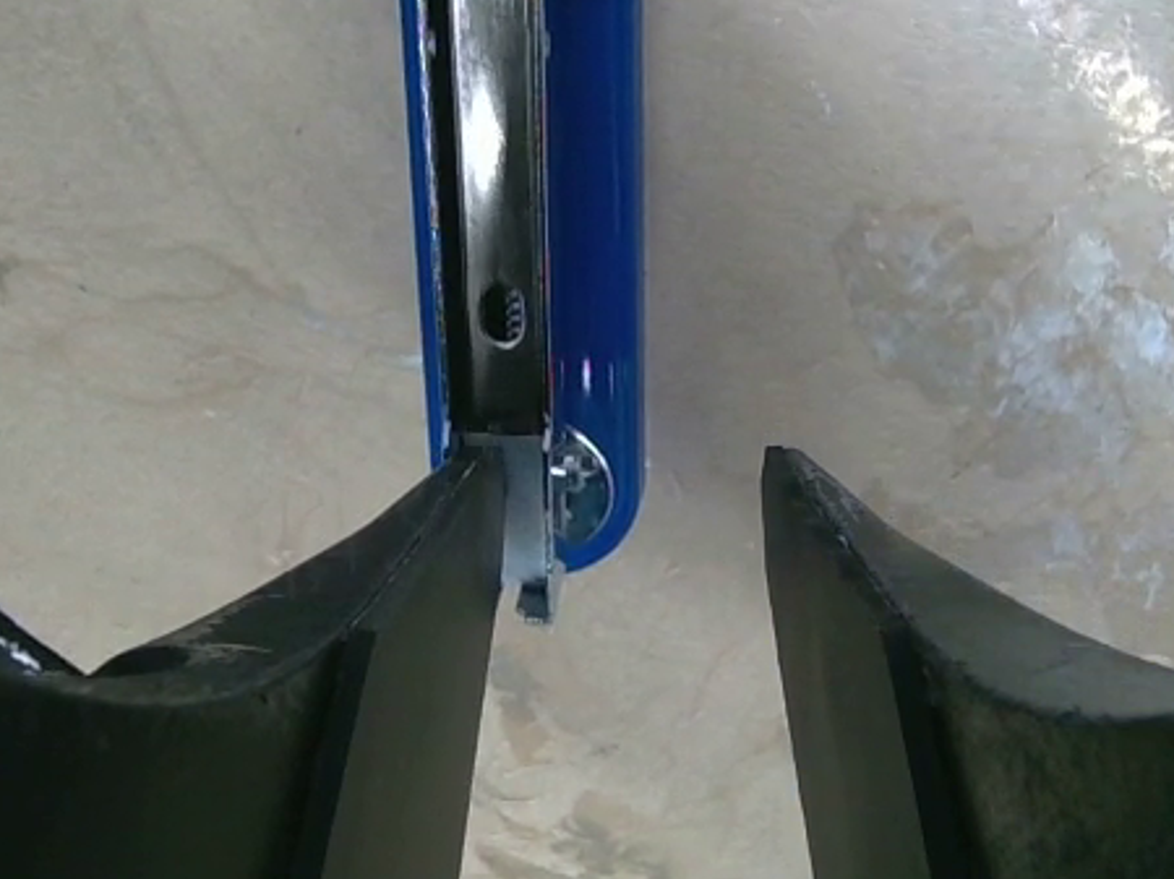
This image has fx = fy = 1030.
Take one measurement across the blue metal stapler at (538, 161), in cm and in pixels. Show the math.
Actual span ≈ 3.3 cm
Opposite edges: (414, 163), (641, 161)
Apparent span = √((641 - 414)² + (163 - 161)²) = 227 px
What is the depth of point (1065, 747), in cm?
4.6
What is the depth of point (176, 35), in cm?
15.7
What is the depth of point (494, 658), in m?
0.206
